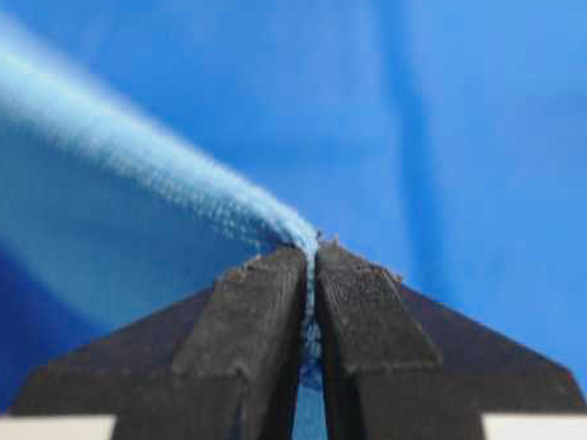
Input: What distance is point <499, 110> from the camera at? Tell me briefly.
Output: Somewhere near 391mm.
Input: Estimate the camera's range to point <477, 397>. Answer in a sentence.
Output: I'd estimate 89mm.
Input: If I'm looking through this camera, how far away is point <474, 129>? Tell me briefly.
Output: About 387mm from the camera.
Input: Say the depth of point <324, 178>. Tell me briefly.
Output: 378mm from the camera.
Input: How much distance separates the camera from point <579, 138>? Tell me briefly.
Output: 383mm.
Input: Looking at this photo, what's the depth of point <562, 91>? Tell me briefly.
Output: Maybe 394mm.
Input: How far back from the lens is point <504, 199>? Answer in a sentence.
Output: That's 371mm.
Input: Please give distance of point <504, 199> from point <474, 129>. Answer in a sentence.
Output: I'd say 38mm.
